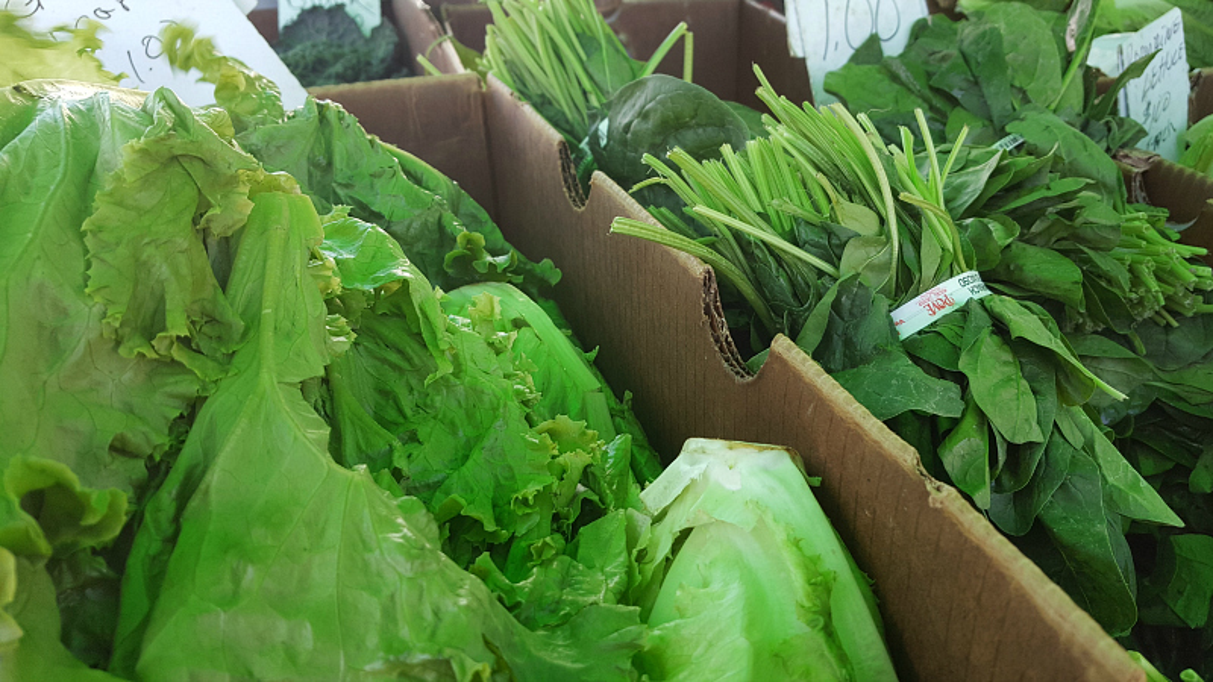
[request] Where along the depth axis is the spinach leaf located at column 1089, row 547, counting from the camera?
(1) 23.5cm (2) 72.7cm (3) 41.3cm
[reply] (3) 41.3cm
[request] How far does the curly lettuce leaf located at column 393, row 197 lie from the point of view of this shot?
(1) 54.3cm (2) 15.2cm (3) 28.7cm (4) 8.1cm
[reply] (1) 54.3cm
[request] Compare the depth of the surface at column 235, row 93 and the dark green leafy vegetable located at column 977, row 350. Which is farther?
(1) the dark green leafy vegetable located at column 977, row 350 (2) the surface at column 235, row 93
[reply] (2) the surface at column 235, row 93
[request] Figure out the depth difference between the surface at column 855, row 184 and the closer surface at column 258, row 566
(1) 36.7cm (2) 17.5cm (3) 8.3cm
[reply] (2) 17.5cm
[request] Is the camera more than 20cm away from the surface at column 878, row 385?
(1) No (2) Yes
[reply] (2) Yes
[request] From the curly lettuce leaf located at column 393, row 197, how far is the dark green leafy vegetable located at column 977, row 350?
(1) 121.4cm (2) 77.4cm (3) 31.4cm (4) 49.3cm
[reply] (3) 31.4cm
[request] Quick check: how far is the surface at column 235, row 93 from the spinach leaf located at column 1089, row 547?
(1) 46.0cm (2) 67.2cm (3) 98.0cm
[reply] (1) 46.0cm
